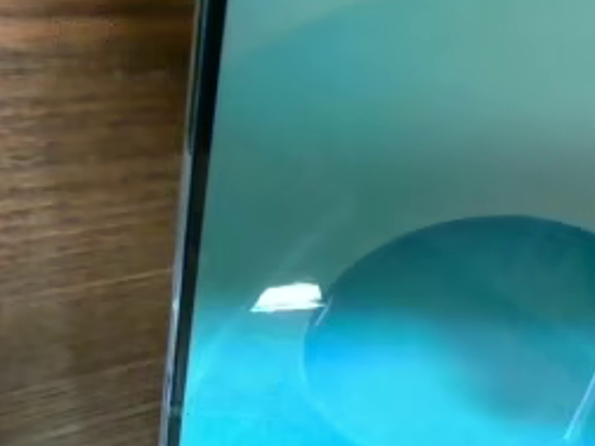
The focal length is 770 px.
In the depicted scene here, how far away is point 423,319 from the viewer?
78 mm

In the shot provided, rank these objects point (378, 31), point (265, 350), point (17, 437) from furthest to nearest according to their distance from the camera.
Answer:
point (17, 437) > point (265, 350) > point (378, 31)

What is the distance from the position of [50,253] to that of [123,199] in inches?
0.41

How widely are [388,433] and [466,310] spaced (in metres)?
0.021

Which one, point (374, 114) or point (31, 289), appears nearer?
point (374, 114)

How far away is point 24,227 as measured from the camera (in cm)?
8.9

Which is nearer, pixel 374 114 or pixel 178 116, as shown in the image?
pixel 374 114

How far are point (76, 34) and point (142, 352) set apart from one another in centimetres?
4.6

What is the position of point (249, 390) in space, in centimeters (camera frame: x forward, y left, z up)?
(8.4, 0.5, -1.8)

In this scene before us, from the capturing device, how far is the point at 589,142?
6.5cm

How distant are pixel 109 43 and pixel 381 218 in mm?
35

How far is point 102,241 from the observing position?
9.4 centimetres

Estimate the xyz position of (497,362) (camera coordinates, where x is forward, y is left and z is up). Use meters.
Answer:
(0.083, -0.022, -0.015)

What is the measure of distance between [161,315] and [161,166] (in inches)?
0.89

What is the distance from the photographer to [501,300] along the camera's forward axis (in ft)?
0.252

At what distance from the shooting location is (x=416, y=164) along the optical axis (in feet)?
0.218

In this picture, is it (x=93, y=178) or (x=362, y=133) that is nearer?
(x=362, y=133)

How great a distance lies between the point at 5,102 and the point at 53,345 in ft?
0.110

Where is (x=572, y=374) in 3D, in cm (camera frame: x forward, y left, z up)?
(8.3, -3.0, -1.7)

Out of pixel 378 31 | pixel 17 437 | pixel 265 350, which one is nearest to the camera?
pixel 378 31

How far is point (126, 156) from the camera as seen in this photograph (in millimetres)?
90

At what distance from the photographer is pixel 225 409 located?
0.282 feet

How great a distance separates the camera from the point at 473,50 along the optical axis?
60 mm
